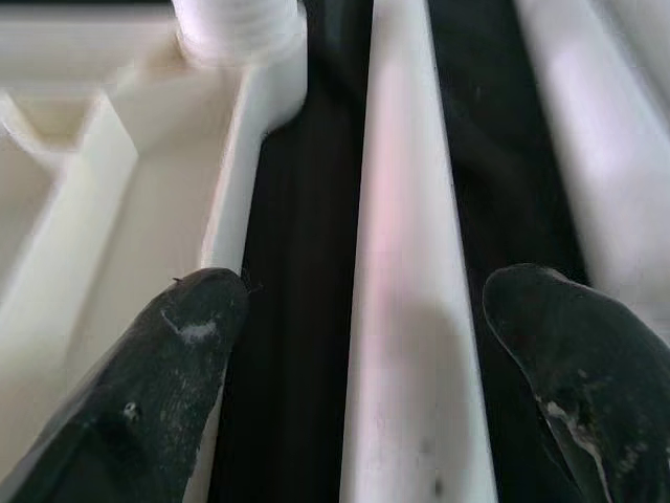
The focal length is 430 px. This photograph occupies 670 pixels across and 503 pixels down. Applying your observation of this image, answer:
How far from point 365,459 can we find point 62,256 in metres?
0.11

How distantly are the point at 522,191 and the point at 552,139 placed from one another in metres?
0.04

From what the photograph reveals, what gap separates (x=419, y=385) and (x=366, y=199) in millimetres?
57

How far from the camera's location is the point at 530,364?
0.252ft

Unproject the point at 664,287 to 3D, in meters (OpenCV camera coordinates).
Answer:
(0.089, 0.012, 0.114)

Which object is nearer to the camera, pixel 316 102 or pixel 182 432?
pixel 182 432

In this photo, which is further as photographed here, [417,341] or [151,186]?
[151,186]

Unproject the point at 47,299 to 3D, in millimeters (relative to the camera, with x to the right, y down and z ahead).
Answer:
(-84, 16, 123)

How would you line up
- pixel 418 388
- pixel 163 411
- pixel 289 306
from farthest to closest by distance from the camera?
pixel 289 306, pixel 418 388, pixel 163 411

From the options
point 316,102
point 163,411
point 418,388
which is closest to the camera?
point 163,411

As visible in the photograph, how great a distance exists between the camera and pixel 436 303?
0.10 meters

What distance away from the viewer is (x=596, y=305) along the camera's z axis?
0.243 feet

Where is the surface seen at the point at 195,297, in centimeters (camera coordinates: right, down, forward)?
(-2.6, 1.0, 8.0)

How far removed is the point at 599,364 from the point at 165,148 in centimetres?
15.5

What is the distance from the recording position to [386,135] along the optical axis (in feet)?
0.43

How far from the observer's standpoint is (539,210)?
0.486 feet

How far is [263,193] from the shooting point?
152 mm

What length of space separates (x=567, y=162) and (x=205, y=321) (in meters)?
0.14

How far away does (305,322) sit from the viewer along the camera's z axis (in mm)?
123

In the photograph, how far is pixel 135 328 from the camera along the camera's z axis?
0.07 meters

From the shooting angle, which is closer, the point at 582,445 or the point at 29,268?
the point at 582,445

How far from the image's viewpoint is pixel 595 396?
6.1 cm

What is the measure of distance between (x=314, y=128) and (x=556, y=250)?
3.96 inches
